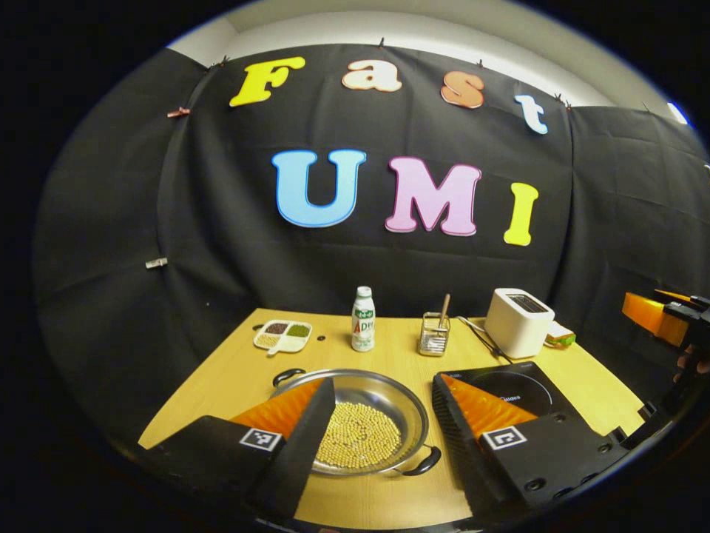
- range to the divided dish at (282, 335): 66.3 centimeters
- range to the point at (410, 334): 70.9 centimeters
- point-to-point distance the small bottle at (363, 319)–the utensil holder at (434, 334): 21.5 centimeters
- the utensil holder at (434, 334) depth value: 62.1 centimeters
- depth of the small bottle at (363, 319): 59.4 centimeters
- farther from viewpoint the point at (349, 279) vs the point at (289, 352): the point at (349, 279)
